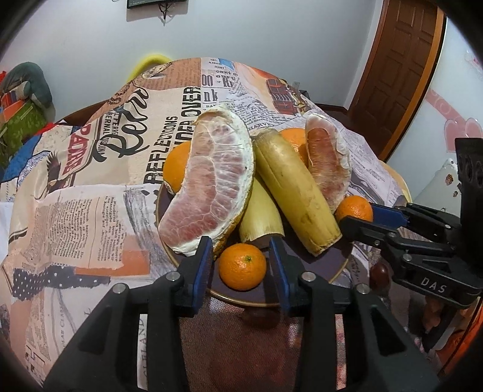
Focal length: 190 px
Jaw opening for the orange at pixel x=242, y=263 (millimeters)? ~32 millimeters
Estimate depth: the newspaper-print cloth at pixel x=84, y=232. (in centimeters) ~12.8 centimeters
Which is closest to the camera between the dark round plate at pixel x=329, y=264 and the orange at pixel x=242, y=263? The orange
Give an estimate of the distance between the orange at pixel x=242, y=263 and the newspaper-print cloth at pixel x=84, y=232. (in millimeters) ~152 millimeters
